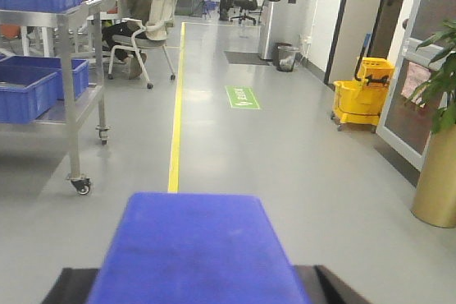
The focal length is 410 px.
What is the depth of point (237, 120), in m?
3.25
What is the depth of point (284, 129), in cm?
311.1
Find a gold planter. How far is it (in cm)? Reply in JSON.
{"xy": [435, 199], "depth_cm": 196.5}
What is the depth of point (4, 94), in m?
1.75
